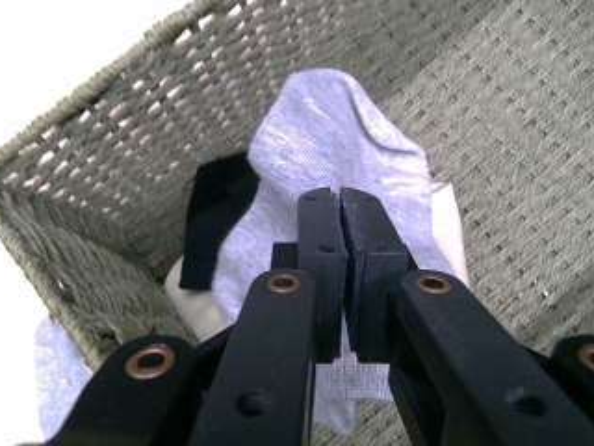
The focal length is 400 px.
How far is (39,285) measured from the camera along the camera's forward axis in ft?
0.490

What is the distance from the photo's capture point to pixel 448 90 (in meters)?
0.267

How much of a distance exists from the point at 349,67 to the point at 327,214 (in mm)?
203

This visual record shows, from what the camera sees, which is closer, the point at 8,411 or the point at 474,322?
the point at 474,322

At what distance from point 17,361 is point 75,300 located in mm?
157

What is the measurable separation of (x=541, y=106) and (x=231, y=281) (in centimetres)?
23.5

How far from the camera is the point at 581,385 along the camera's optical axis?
0.055 m

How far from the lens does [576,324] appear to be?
0.234 meters

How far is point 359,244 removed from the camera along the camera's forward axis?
0.290 feet

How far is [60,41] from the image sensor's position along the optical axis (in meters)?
0.307

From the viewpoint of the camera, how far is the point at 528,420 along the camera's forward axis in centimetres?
4.7

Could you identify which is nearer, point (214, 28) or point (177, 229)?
point (214, 28)

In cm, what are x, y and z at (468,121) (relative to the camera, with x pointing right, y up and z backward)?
(11.4, 6.7, -26.2)

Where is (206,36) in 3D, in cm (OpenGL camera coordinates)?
(-4.0, 8.4, -18.0)

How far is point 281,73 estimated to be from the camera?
243mm

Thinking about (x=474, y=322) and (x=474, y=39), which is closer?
(x=474, y=322)

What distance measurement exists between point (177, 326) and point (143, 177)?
0.287 ft

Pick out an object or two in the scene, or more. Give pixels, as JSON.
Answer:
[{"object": "pale grey cloth", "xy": [333, 140]}]
